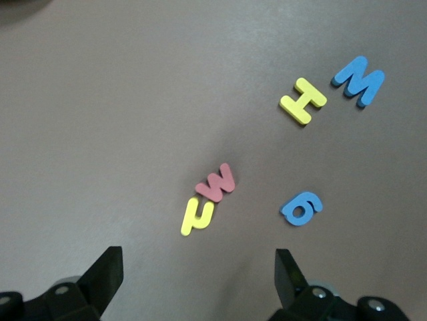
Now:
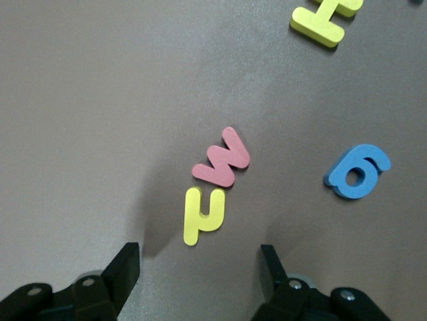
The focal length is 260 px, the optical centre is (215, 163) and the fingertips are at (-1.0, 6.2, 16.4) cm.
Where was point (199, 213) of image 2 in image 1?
[194, 215]
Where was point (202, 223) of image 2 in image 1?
[195, 222]
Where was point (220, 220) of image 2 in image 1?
[207, 222]
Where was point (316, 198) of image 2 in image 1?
[272, 220]
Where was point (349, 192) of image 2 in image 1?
[293, 220]
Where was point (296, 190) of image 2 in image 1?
[260, 212]
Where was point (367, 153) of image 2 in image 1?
[309, 198]
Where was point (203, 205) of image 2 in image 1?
[198, 210]
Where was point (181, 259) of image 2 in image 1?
[176, 244]
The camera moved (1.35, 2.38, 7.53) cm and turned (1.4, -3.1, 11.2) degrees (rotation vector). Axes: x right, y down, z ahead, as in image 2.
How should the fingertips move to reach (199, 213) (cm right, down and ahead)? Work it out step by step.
In image 1: (194, 215)
Lens distortion: small
Corrected for the turn = (194, 215) rotated by (-1.4, 3.1, -11.2) degrees = (219, 223)
Disparity in x = 219 - 199 = 20 px
Pixels from centre = 219 - 215 = 4 px
Depth = (focal length * move right - pixels from centre * move ahead) / disparity = (260 * 1.35 - 4 * 7.53) / 20 = (351 - 30.12) / 20 = 320.88 / 20 = 16.0 cm
Right of the camera = (x - centre x) * depth / focal length = (199 - 215) * 16.0 / 260 = -1.0 cm
Down from the camera = (y - centre y) * depth / focal length = (213 - 163) * 16.0 / 260 = 3.1 cm
From the fingertips = (right, down, depth) - fingertips = (-1.0, 3.1, 16.0) - (-1.0, 6.2, 16.4) = (0.0, -3.1, -0.4) cm
Would the fingertips close on that exact spot? no
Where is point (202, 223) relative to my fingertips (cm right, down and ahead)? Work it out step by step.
In image 1: (195, 222)
Lens distortion: small
Corrected for the turn = (195, 222) rotated by (-1.4, 3.1, -11.2) degrees = (221, 230)
Disparity in x = 221 - 202 = 19 px
Pixels from centre = 221 - 215 = 6 px
Depth = (focal length * move right - pixels from centre * move ahead) / disparity = (260 * 1.35 - 6 * 7.53) / 19 = (351 - 45.18) / 19 = 305.82 / 19 = 16.1 cm
Right of the camera = (x - centre x) * depth / focal length = (202 - 215) * 16.1 / 260 = -0.8 cm
Down from the camera = (y - centre y) * depth / focal length = (223 - 163) * 16.1 / 260 = 3.7 cm
From the fingertips = (right, down, depth) - fingertips = (-0.8, 3.7, 16.1) - (-1.0, 6.2, 16.4) = (0.2, -2.5, -0.3) cm
Would the fingertips close on that exact spot? no
